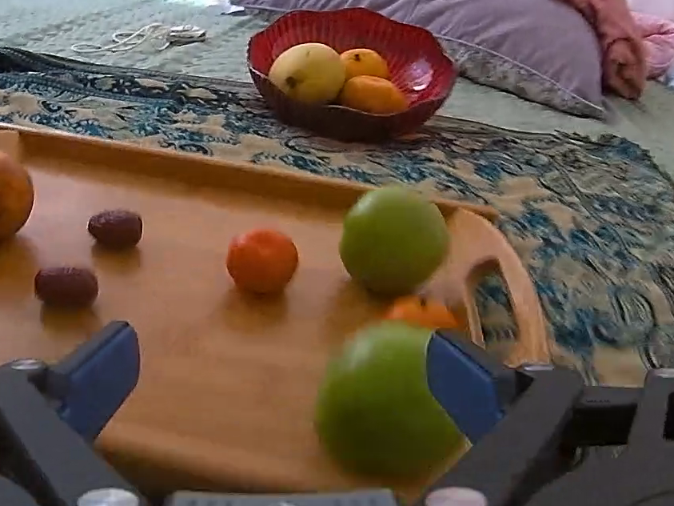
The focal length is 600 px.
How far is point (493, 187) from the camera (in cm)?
48.4
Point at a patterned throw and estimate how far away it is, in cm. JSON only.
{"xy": [640, 283], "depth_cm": 34.3}
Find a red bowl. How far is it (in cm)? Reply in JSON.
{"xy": [413, 55], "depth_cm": 64.3}
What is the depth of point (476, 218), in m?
0.362
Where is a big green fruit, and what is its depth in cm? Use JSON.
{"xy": [392, 232], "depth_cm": 29.5}
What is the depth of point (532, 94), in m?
0.841
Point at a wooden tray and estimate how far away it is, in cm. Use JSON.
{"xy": [218, 413], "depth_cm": 22.7}
